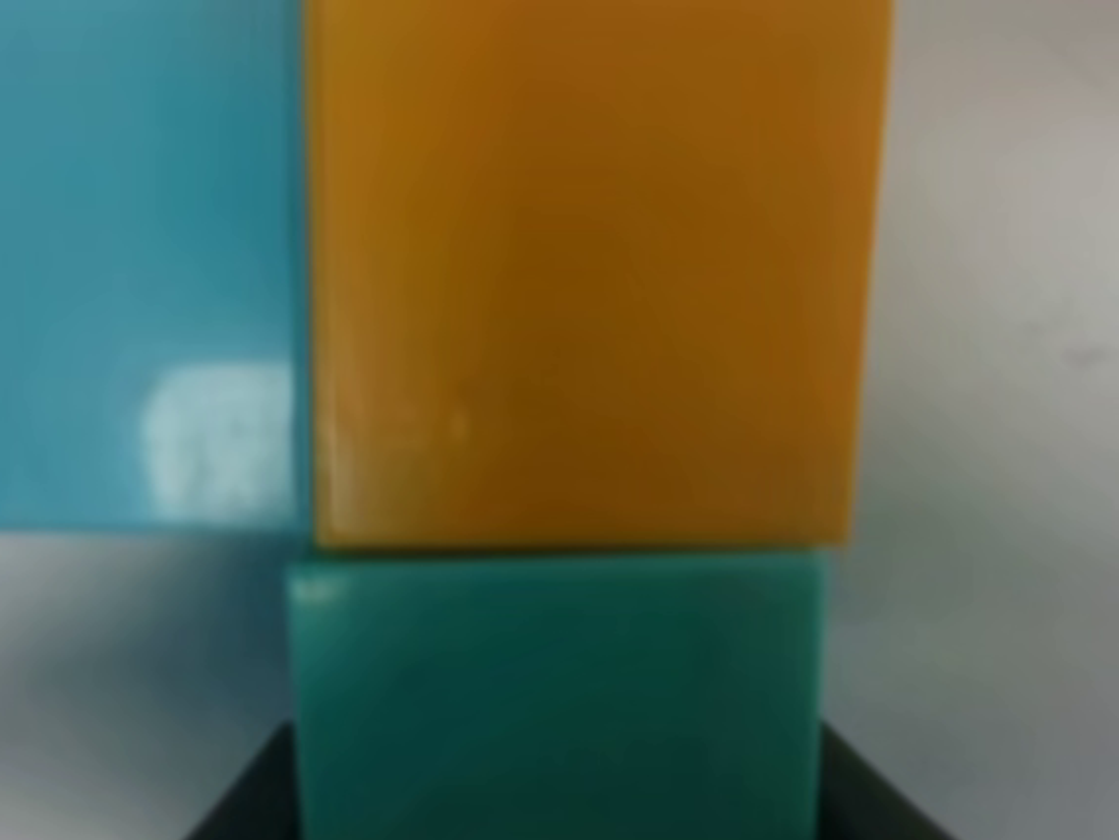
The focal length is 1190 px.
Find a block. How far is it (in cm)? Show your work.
Pixel: (557, 752)
Edges: (299, 749), (817, 749)
Apparent size = 817 - 299 = 518 px
Real size ≈ 3.9 cm
Distance from the camera = focal length · real size / apparent size = 1190 · 3.9 / 518 = 9.0 cm
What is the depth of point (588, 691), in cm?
8.7
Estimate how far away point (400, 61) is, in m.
0.082
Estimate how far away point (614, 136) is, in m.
0.084
